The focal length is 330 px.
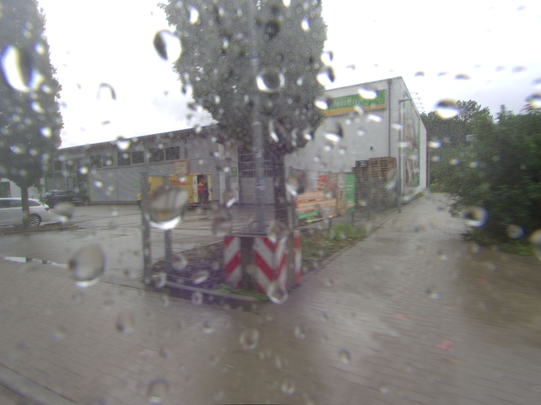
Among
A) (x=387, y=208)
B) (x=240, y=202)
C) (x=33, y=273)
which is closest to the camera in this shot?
(x=33, y=273)

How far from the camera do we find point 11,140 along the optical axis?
1307 centimetres

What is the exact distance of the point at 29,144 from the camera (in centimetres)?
1354

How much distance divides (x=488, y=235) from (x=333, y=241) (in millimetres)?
3435

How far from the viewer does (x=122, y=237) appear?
11313 mm

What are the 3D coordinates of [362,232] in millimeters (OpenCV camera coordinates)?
(2592, 816, 9526)

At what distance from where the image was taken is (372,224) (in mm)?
12150

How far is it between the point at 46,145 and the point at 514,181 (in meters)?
16.9

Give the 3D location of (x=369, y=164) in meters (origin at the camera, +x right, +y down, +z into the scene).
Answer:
(5.87, -2.20, 20.28)

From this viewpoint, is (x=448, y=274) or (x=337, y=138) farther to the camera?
(x=337, y=138)

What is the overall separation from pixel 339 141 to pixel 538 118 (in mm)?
17168

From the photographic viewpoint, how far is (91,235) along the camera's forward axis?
11.9 m

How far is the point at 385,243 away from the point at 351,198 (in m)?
3.43

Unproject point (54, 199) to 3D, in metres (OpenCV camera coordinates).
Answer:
(-22.15, -0.33, 32.79)

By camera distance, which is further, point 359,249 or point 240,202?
point 240,202

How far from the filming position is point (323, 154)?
82.3ft

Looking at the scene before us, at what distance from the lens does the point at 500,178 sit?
7899 millimetres

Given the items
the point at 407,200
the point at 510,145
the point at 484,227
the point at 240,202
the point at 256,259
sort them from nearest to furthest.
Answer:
the point at 256,259 < the point at 484,227 < the point at 510,145 < the point at 407,200 < the point at 240,202

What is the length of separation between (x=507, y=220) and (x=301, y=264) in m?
4.73

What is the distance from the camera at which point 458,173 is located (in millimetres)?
8124

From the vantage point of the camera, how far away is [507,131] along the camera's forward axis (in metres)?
8.14

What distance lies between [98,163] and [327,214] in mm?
44366

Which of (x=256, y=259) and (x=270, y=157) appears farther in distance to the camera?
(x=270, y=157)
